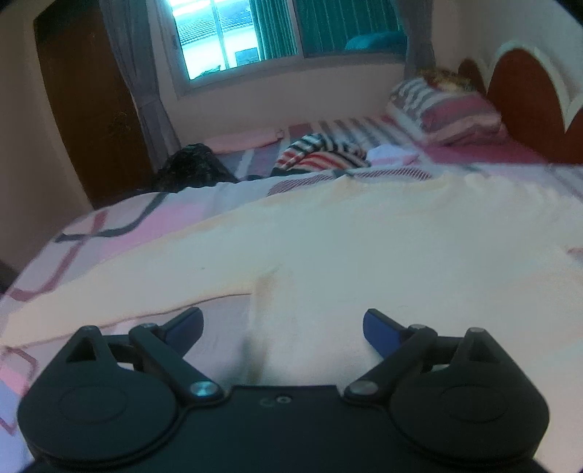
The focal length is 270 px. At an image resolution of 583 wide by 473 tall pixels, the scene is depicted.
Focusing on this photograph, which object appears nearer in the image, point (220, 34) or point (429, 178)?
point (429, 178)

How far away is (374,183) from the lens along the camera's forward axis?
36.1cm

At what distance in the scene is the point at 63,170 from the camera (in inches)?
70.39

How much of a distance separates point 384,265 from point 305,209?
13.3 cm

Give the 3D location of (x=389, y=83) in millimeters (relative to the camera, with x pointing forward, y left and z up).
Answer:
(1535, -710, 1128)

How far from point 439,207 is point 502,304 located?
0.153 m

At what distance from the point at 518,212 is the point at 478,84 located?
1689mm

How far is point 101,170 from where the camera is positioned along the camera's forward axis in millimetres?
1839

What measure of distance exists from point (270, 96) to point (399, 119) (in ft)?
2.781

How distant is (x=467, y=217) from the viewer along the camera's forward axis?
0.273 meters

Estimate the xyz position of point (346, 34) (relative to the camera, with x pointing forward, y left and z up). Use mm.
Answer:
(1417, -410, 1464)

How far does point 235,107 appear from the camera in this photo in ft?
5.456

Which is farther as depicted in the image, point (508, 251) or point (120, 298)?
point (120, 298)

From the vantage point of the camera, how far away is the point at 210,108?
1654mm

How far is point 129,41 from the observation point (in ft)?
3.840

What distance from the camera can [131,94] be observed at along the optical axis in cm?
142.3

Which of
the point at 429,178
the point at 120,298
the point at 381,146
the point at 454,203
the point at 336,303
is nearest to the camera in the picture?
the point at 336,303

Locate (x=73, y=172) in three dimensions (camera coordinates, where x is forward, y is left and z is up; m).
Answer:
(1.829, 1.926, 0.674)

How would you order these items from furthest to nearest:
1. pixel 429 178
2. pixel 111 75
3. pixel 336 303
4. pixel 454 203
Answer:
pixel 111 75
pixel 429 178
pixel 454 203
pixel 336 303

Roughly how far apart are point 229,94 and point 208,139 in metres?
0.348

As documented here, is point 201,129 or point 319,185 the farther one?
point 201,129

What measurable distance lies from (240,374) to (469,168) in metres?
0.457

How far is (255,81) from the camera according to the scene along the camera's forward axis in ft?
5.120
